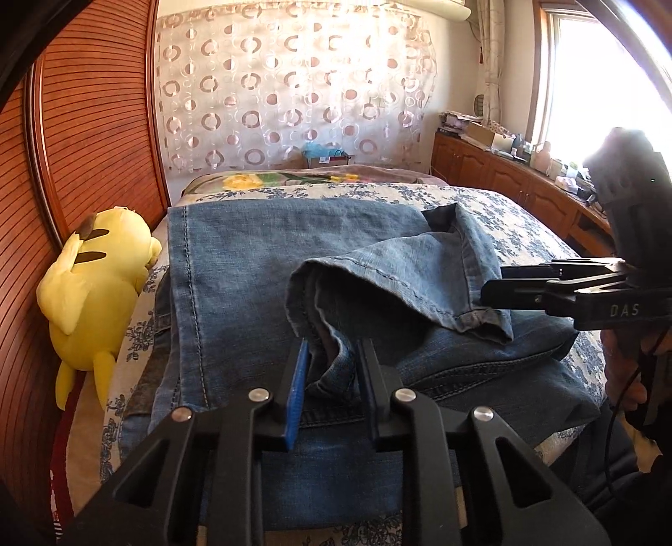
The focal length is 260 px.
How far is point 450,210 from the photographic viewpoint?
0.800ft

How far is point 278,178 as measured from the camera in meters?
1.21

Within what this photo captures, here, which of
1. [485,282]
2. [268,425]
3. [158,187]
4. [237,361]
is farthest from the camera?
[158,187]

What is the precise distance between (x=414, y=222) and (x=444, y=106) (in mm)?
2285

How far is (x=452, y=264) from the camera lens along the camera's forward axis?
177 millimetres

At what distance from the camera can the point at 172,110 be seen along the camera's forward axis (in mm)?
1365

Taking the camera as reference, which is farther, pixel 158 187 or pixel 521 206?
pixel 521 206

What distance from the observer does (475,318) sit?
13.5 cm

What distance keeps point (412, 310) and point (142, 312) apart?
229 millimetres

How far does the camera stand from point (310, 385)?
0.12 meters

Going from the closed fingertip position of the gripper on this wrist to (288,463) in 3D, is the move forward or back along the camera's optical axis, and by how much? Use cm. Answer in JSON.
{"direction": "back", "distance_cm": 3.9}

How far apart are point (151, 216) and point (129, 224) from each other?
21.39 inches

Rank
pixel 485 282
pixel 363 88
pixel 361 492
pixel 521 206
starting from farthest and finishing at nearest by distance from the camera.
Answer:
pixel 363 88, pixel 521 206, pixel 485 282, pixel 361 492

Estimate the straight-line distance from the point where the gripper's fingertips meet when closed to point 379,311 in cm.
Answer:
3.2

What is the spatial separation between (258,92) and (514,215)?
6.159 feet

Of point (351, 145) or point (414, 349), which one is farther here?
point (351, 145)

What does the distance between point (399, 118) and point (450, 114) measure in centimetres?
46.9

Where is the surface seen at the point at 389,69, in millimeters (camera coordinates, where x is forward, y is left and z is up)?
(1500, -442, 1651)

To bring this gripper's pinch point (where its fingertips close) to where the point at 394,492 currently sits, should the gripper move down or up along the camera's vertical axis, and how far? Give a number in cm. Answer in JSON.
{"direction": "down", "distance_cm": 6.2}

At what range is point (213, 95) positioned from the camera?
1401 mm

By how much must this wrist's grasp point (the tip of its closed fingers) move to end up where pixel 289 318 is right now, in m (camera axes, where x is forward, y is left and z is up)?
(0.010, 0.024, 0.013)

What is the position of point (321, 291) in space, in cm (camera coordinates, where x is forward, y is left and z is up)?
(14.0, 0.7, -0.7)

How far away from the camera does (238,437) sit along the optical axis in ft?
0.18

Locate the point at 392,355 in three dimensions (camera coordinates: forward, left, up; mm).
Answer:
(129, -30, -40)

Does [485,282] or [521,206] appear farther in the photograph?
[521,206]

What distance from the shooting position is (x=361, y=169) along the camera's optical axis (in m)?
1.34

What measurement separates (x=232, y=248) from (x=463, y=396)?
0.18 m
